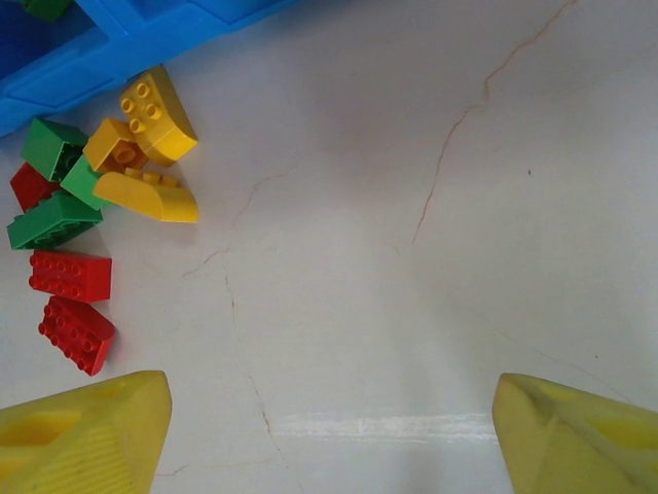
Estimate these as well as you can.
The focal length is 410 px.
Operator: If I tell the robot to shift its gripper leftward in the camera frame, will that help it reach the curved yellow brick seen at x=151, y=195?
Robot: Yes
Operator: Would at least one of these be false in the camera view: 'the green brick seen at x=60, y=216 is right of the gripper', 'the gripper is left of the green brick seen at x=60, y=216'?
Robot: Yes
